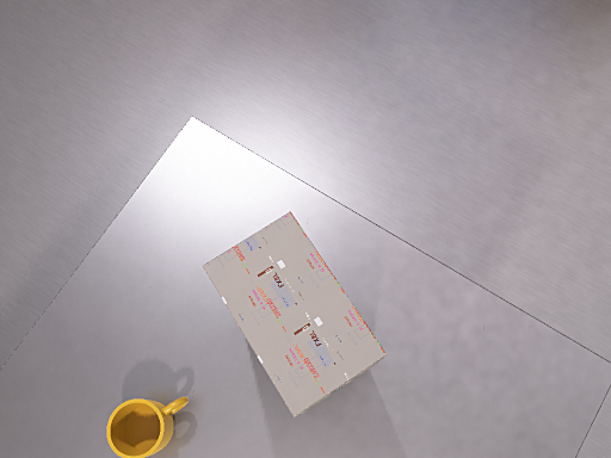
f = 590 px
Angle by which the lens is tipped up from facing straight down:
17 deg
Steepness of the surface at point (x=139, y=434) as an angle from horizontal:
0 deg
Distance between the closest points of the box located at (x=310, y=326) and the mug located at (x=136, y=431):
4.7 inches
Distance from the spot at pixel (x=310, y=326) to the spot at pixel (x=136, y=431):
14.5 inches
